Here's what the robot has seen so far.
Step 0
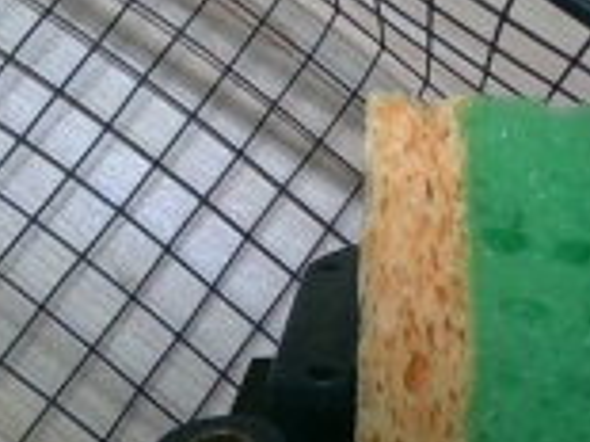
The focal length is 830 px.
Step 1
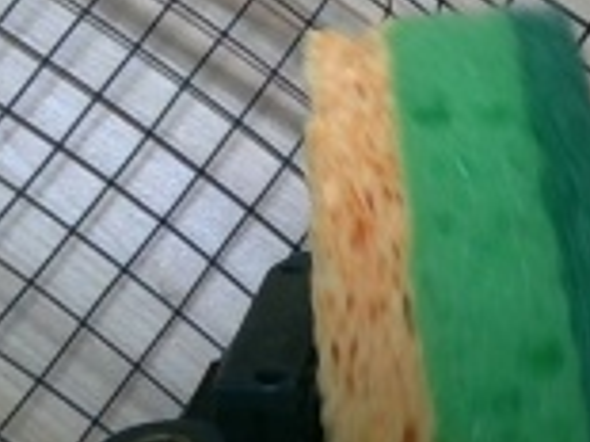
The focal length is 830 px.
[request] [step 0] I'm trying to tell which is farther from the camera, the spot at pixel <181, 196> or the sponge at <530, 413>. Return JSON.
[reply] {"answer": "spot at pixel <181, 196>"}
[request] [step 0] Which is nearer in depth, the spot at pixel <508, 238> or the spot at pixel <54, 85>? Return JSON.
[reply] {"answer": "spot at pixel <508, 238>"}
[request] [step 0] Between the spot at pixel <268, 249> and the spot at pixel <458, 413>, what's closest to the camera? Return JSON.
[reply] {"answer": "spot at pixel <458, 413>"}
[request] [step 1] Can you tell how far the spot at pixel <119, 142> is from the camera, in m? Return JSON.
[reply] {"answer_m": 0.178}
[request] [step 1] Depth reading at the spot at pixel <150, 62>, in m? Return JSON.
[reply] {"answer_m": 0.181}
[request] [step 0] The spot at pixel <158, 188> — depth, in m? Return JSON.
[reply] {"answer_m": 0.183}
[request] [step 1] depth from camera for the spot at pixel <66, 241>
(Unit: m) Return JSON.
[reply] {"answer_m": 0.173}
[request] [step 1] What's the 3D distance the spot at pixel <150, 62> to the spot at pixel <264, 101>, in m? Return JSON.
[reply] {"answer_m": 0.025}
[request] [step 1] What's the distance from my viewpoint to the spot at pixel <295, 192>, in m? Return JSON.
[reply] {"answer_m": 0.173}
